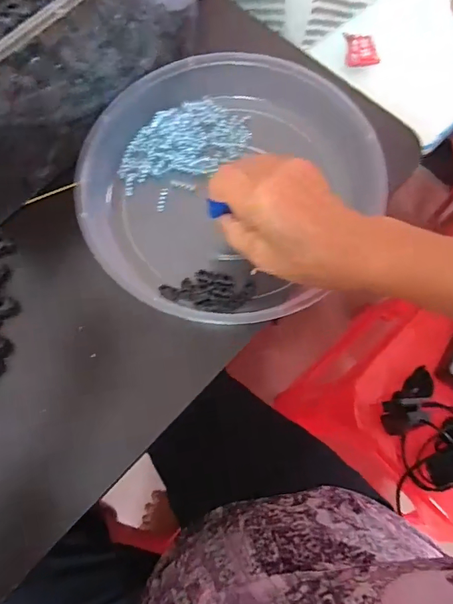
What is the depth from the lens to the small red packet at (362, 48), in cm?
53.8
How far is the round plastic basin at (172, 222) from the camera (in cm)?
38.0
